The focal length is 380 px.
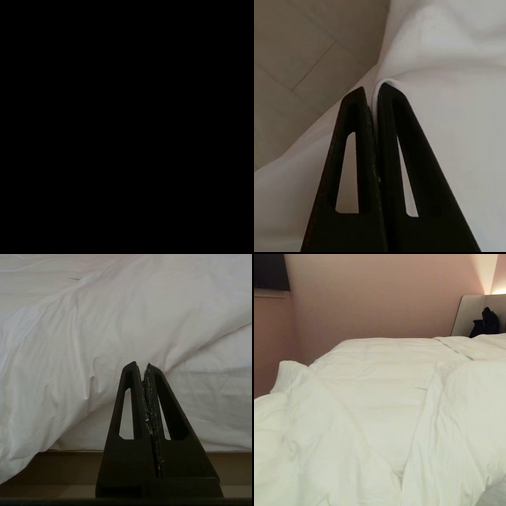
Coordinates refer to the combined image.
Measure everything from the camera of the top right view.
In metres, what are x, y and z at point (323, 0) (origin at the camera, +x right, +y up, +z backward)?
(-0.155, 0.340, -1.008)

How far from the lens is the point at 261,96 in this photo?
0.876 meters

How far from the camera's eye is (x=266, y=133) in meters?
0.859

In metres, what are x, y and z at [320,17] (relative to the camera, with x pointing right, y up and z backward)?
(-0.161, 0.289, -0.990)

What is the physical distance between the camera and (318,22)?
38.79 inches

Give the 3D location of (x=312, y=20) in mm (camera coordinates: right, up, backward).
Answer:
(-180, 279, -979)

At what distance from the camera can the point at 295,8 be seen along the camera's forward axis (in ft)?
3.181

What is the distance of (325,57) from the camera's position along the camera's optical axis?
96.6 cm

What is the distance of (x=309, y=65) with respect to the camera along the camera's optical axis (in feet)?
3.093

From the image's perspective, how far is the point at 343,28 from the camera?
1009 millimetres

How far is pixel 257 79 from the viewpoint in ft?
2.893

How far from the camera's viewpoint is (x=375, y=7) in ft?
3.504
